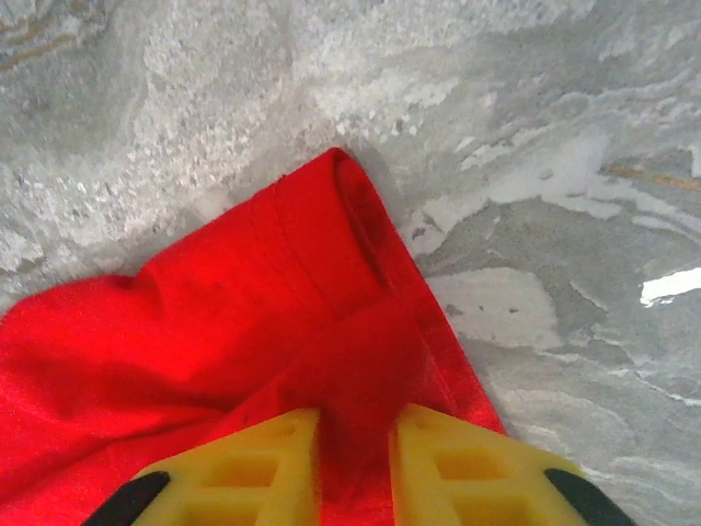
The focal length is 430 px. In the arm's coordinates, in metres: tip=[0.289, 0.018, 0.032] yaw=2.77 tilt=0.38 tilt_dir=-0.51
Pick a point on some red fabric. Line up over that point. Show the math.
Red fabric: pixel (296, 304)
Where the gripper would land: (356, 425)
Offset right in the picture ≈ -0.018 m
Offset up in the picture ≈ 0.023 m
Picture right, in the arm's axes = (cos(yaw), sin(yaw)) = (cos(2.77), sin(2.77)) = (-0.932, 0.363)
Picture up, in the arm's axes = (-sin(yaw), cos(yaw)) = (-0.363, -0.932)
Move = offset right · picture right + offset up · picture up = -0.018 · (-0.932, 0.363) + 0.023 · (-0.363, -0.932) = (0.008, -0.028) m
Target = tip + move = (0.289, 0.018) + (0.008, -0.028) = (0.297, -0.010) m
Distance to move = √(0.008² + (-0.028)²) = 0.029 m
Lined up before the move (within 0.02 m)? 0.029 ≥ 0.02, so no
